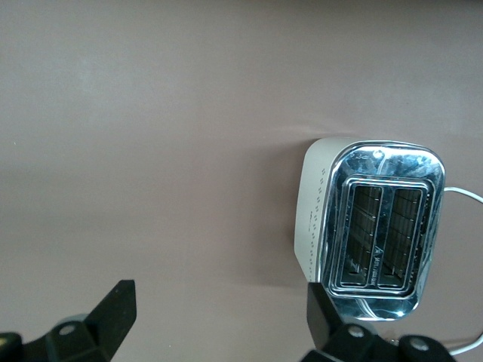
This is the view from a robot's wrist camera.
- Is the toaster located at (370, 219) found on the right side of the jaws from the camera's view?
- Yes
